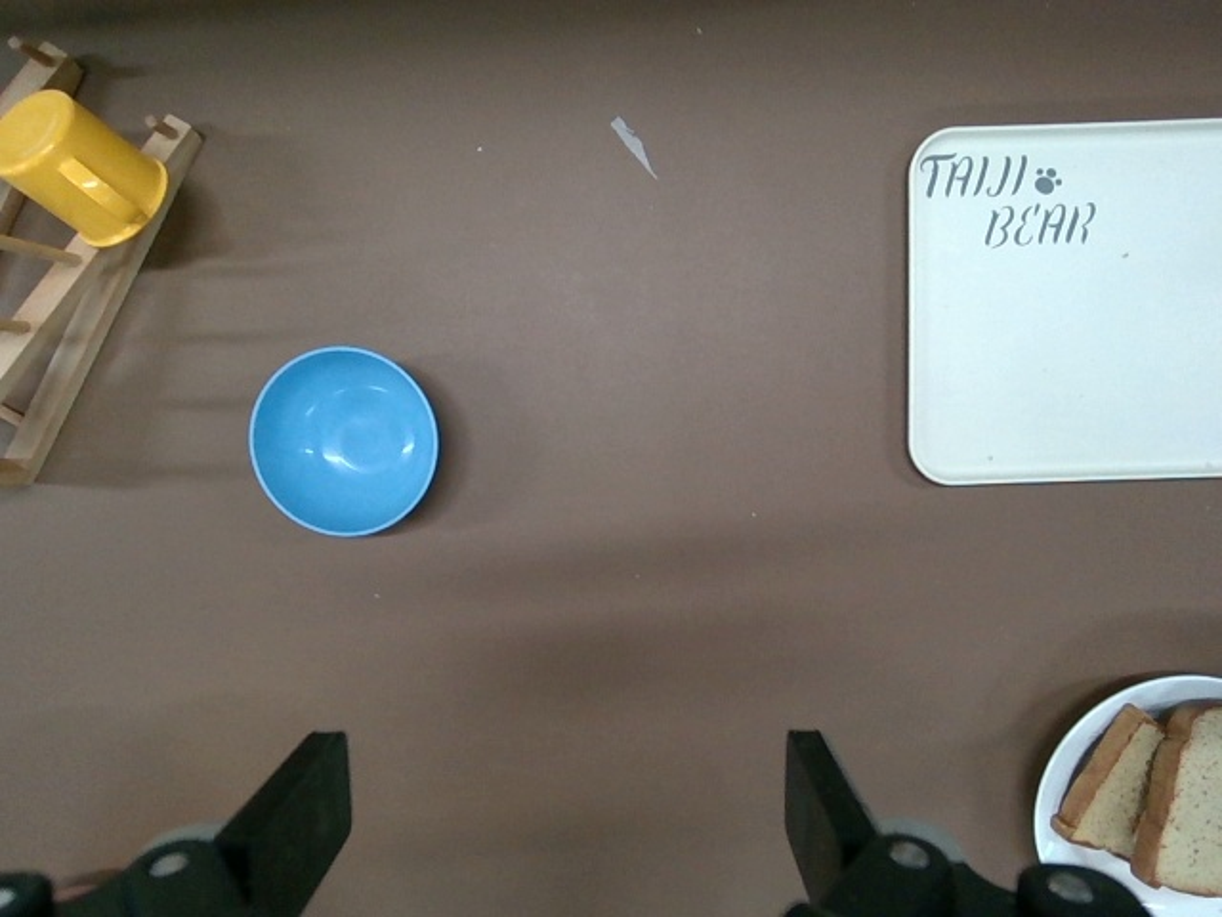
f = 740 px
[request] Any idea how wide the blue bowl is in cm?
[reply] about 13.1 cm
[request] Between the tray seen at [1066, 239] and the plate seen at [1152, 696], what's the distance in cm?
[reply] about 35.1 cm
